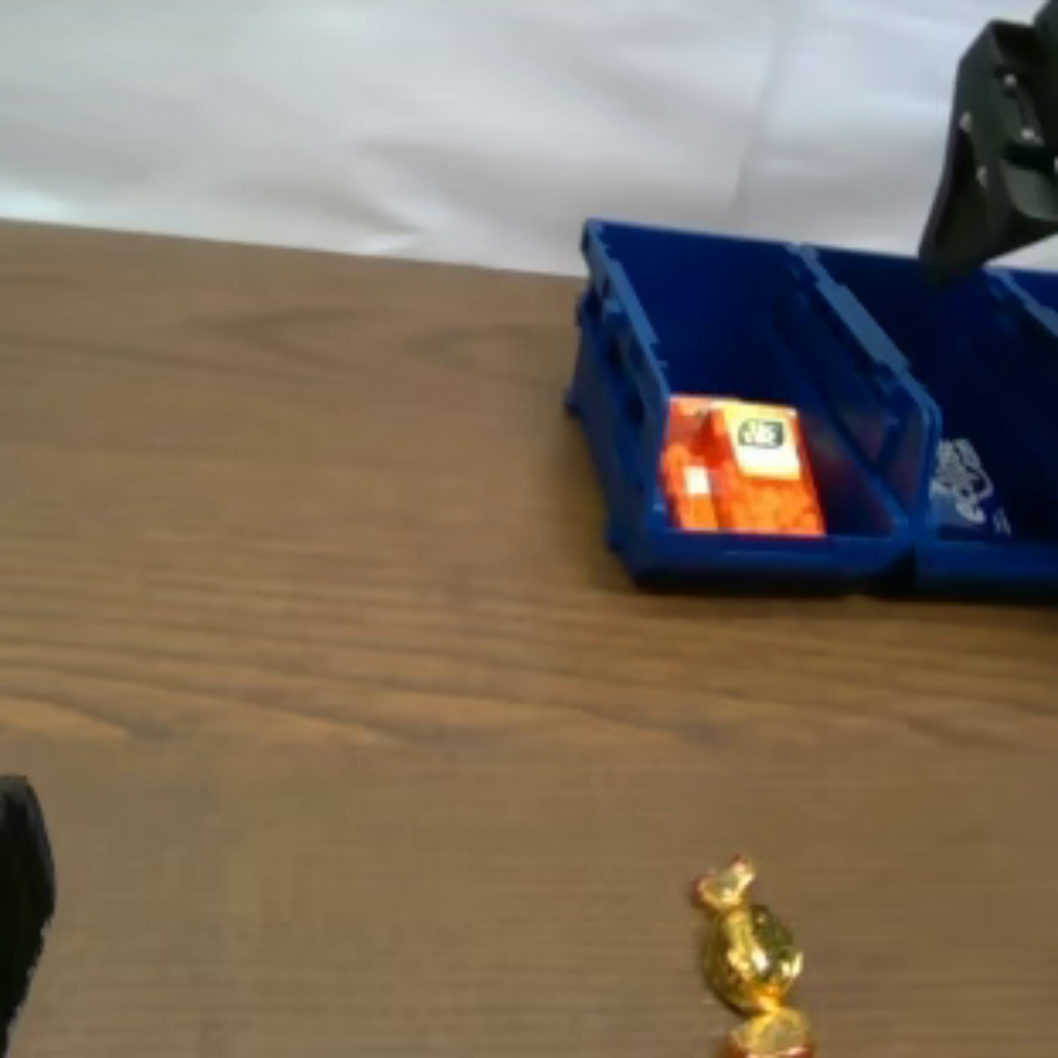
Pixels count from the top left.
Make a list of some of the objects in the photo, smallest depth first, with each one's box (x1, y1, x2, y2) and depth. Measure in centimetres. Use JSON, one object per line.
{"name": "gold wrapped candy", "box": [694, 857, 813, 1058], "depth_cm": 26.9}
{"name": "orange box", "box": [660, 395, 823, 538], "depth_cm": 40.8}
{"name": "blue snack package", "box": [929, 439, 1014, 538], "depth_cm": 45.8}

